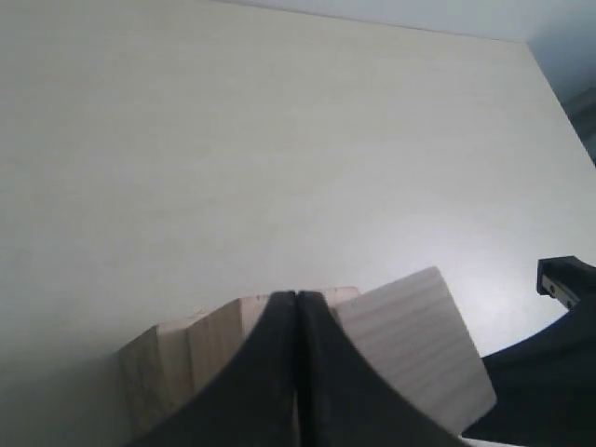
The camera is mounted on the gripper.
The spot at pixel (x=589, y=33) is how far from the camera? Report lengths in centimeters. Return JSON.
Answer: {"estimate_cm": 86.0}
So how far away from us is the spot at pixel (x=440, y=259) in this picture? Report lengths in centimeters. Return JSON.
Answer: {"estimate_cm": 45.7}
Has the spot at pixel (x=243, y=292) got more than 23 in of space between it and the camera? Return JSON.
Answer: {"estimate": false}
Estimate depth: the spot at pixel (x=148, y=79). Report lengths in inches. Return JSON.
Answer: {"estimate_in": 14.3}
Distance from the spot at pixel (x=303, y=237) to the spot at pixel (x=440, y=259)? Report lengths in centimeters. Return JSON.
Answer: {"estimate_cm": 16.1}
